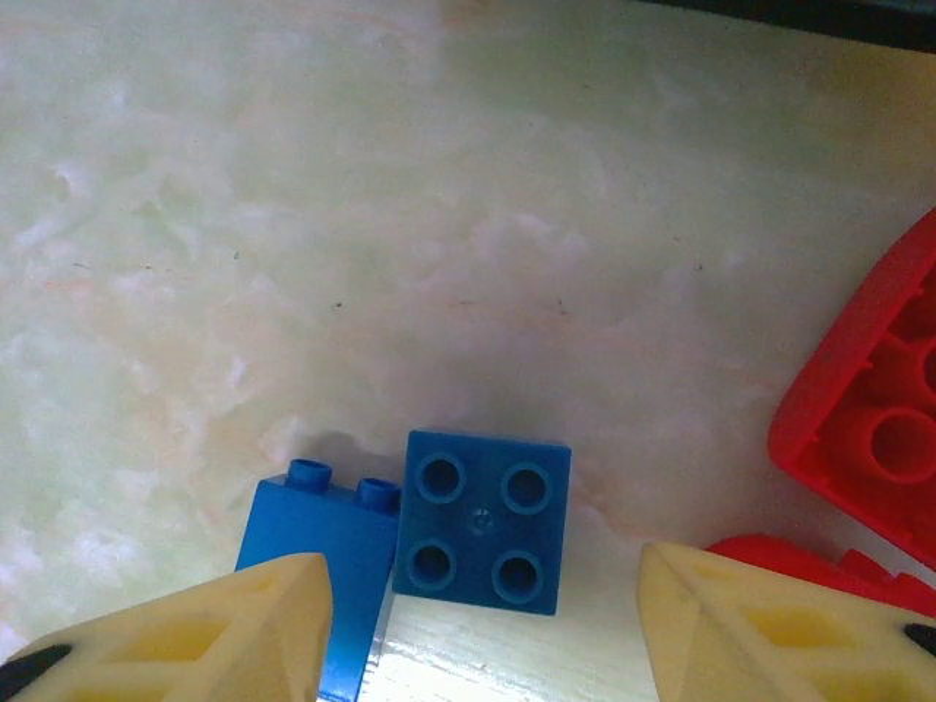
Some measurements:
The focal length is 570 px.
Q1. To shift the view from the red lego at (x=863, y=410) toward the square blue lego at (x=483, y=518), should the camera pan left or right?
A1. left

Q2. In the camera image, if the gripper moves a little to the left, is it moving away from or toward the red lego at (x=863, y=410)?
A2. away from

